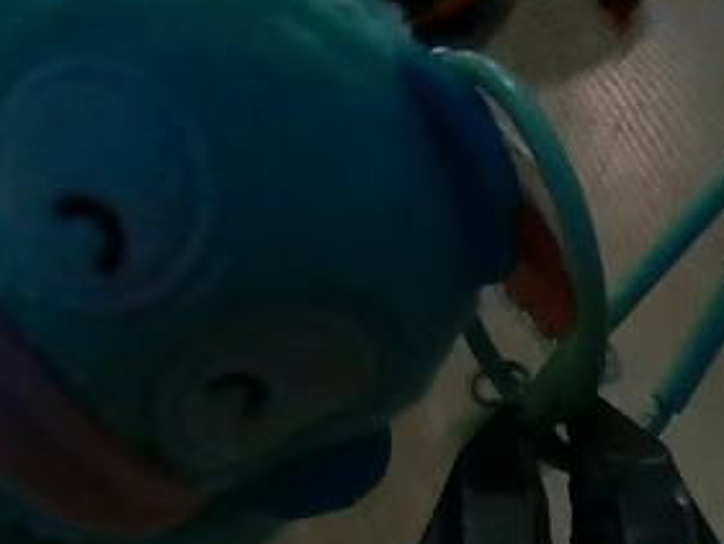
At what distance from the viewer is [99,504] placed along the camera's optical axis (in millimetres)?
105

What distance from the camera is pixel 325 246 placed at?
95mm

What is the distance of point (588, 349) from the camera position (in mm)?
99

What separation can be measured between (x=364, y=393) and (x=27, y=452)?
1.26 inches

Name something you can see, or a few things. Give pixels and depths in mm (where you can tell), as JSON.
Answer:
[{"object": "blue plush keychain", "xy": [88, 261], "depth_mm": 96}, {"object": "teal carabiner", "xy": [707, 290]}]

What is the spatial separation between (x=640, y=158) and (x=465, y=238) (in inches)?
9.18

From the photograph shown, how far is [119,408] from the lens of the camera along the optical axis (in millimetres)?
102

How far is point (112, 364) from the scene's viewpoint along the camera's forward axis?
99 millimetres

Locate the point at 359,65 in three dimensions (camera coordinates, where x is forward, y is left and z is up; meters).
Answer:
(0.099, 0.000, 0.019)

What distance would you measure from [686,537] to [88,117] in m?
0.062

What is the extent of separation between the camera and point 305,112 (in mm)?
96

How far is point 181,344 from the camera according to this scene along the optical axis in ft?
0.323

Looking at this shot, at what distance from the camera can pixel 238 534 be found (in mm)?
120

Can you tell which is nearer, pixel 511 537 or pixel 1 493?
pixel 511 537

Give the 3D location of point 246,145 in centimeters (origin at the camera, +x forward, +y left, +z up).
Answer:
(9.5, 1.0, 1.1)

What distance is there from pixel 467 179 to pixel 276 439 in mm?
32
